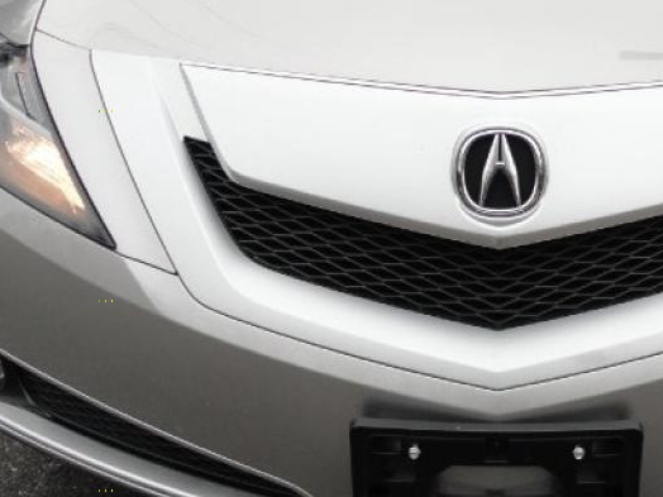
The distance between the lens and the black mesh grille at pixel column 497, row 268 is 1.8m.
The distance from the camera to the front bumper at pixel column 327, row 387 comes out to 1.8m.
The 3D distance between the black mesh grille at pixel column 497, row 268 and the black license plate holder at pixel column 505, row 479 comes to 0.3m.
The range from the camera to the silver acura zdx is 1.8m.
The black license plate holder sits 1.8m from the camera.
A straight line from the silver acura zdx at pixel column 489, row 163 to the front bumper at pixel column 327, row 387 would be 0.3m long.
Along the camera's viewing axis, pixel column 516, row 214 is 1.8m out.
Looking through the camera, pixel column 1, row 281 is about 1.9m away.
